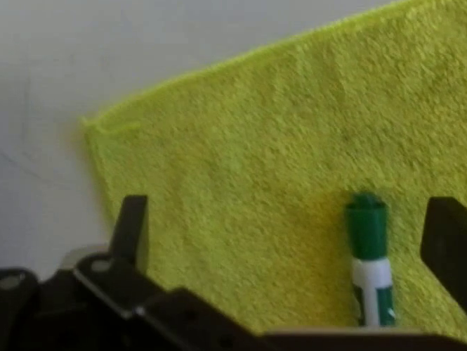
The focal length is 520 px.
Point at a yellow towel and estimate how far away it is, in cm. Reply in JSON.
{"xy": [458, 96], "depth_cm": 21.9}
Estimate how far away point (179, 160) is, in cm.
27.0
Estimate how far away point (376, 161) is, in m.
0.235
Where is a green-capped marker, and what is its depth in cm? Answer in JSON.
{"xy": [364, 212], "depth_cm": 23.0}
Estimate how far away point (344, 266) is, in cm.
24.7
